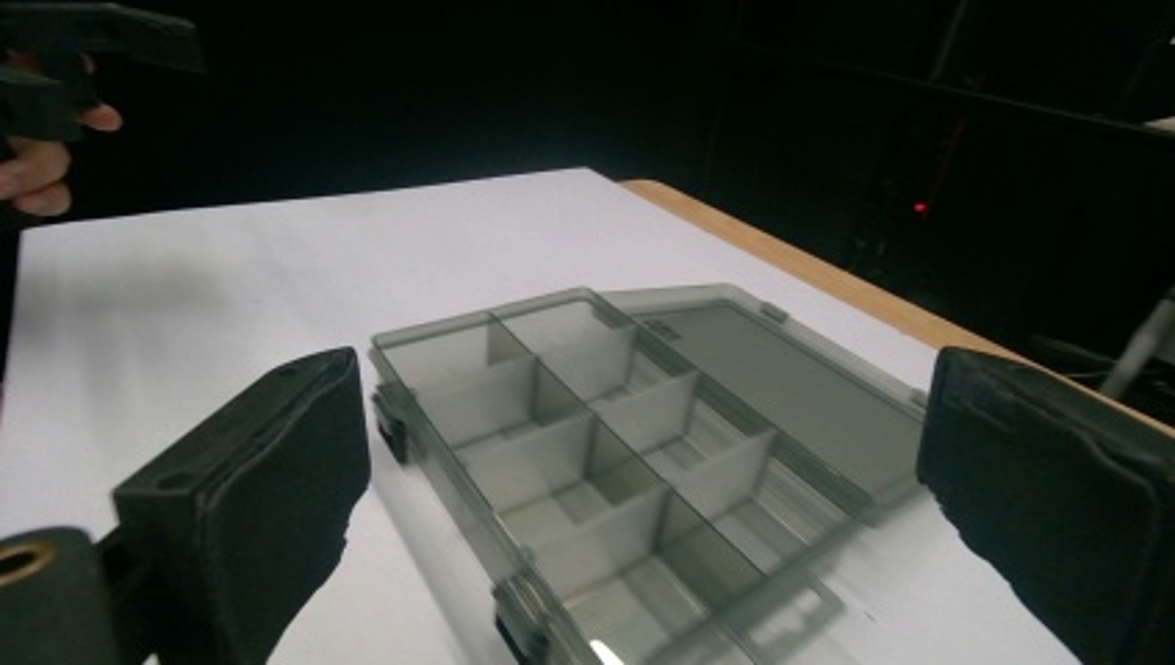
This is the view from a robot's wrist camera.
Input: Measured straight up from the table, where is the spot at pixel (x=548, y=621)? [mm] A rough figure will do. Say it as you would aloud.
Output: thirty-six millimetres
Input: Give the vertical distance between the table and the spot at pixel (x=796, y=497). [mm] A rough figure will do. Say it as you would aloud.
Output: eighteen millimetres
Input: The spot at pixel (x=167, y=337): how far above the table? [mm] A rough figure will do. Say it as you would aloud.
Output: zero millimetres
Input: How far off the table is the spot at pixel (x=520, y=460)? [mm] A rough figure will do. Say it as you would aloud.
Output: thirty-one millimetres
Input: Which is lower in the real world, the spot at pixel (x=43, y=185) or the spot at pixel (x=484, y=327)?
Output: the spot at pixel (x=484, y=327)
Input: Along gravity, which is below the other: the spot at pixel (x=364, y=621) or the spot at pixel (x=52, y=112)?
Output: the spot at pixel (x=364, y=621)
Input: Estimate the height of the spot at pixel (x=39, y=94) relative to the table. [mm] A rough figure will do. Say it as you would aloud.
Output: one hundred forty-one millimetres
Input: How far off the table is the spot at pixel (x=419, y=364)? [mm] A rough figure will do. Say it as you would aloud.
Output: twenty millimetres
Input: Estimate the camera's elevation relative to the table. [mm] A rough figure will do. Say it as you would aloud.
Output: two hundred seven millimetres
